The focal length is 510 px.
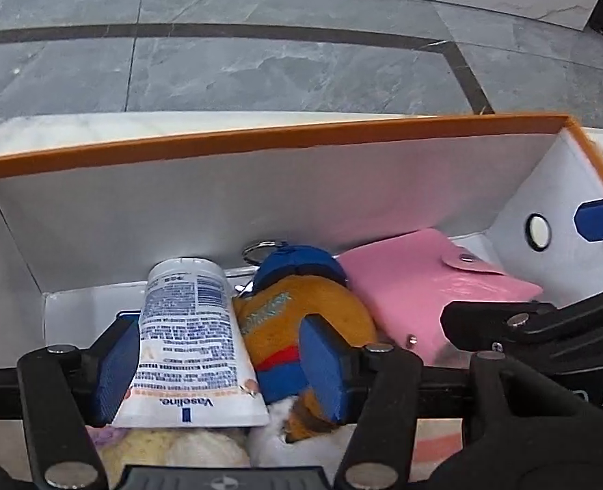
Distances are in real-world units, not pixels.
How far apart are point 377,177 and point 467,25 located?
4.095ft

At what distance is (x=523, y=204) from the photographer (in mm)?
297

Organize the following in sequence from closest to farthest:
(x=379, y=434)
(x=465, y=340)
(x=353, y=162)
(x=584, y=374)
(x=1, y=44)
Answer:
(x=379, y=434)
(x=584, y=374)
(x=465, y=340)
(x=353, y=162)
(x=1, y=44)

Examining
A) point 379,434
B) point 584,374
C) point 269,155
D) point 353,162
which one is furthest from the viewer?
point 353,162

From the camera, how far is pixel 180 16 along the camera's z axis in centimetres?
106.2

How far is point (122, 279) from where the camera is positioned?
263 mm

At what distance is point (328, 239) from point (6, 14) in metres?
1.135

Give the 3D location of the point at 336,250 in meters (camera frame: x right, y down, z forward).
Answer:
(0.020, 0.003, 0.294)

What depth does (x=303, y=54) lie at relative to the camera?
105.2cm

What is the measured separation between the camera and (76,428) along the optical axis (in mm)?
70

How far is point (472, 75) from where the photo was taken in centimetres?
113.7

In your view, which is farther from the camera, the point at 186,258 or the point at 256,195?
the point at 186,258

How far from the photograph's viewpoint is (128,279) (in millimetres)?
264

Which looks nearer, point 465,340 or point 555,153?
point 465,340

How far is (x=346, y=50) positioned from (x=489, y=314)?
103.7 cm

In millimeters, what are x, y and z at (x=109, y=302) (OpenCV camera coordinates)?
(-103, 32, 261)

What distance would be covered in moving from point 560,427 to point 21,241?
218 millimetres

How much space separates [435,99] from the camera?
105.7 centimetres

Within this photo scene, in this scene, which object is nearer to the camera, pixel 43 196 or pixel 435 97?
pixel 43 196

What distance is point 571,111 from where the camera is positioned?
3.802ft

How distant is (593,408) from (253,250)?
0.200 m

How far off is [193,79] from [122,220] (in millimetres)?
814

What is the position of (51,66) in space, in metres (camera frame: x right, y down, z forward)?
(-0.507, -0.367, 0.912)
